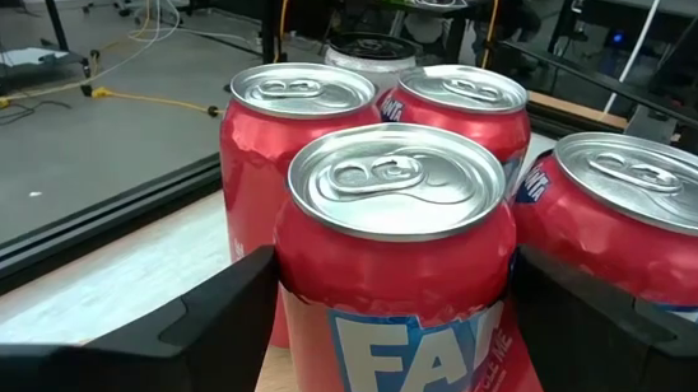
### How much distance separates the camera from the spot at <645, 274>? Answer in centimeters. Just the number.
10.3

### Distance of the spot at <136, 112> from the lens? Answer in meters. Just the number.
2.433

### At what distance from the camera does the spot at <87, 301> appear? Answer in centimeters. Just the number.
26.6

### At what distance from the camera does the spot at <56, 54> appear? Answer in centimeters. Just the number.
270.4

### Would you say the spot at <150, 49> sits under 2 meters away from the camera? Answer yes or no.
no

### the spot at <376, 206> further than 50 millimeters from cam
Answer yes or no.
yes

